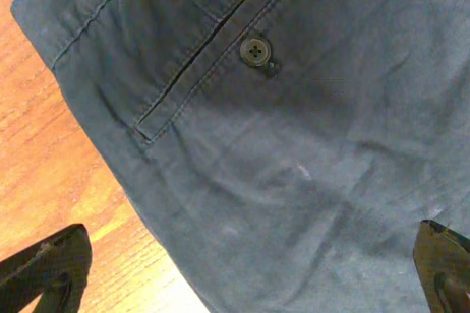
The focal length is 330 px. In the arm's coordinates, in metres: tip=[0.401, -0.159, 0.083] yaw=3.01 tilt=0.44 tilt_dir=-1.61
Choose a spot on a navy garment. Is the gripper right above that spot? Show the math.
Navy garment: pixel (287, 165)
Spot straight below the gripper: (255, 199)
Error right in the image ≈ 0.016 m
Error up in the image ≈ 0.017 m
Image right, in the arm's axes = (cos(yaw), sin(yaw)) = (cos(3.01), sin(3.01)) = (-0.991, 0.131)
Image up, in the arm's axes = (-sin(yaw), cos(yaw)) = (-0.131, -0.991)
Move = error right × image right + error up × image up = 0.016 × (-0.991, 0.131) + 0.017 × (-0.131, -0.991) = (-0.018, -0.015) m
New position = tip + move = (0.401, -0.159) + (-0.018, -0.015) = (0.383, -0.174) m
Distance to move = √((-0.018)² + (-0.015)²) = 0.023 m
Lined up (within 0.02 m)? 0.023 ≥ 0.02, so no
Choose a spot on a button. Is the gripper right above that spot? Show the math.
Button: pixel (255, 47)
Spot straight below the gripper: (255, 199)
Error right in the image ≈ 0.000 m
Error up in the image ≈ 0.076 m
Image right, in the arm's axes = (cos(yaw), sin(yaw)) = (cos(3.01), sin(3.01)) = (-0.991, 0.131)
Image up, in the arm's axes = (-sin(yaw), cos(yaw)) = (-0.131, -0.991)
Move = error right × image right + error up × image up = 0.000 × (-0.991, 0.131) + 0.076 × (-0.131, -0.991) = (-0.010, -0.075) m
New position = tip + move = (0.401, -0.159) + (-0.010, -0.075) = (0.391, -0.234) m
Distance to move = √((-0.010)² + (-0.075)²) = 0.076 m
Lined up (within 0.02 m)? 0.076 ≥ 0.02, so no
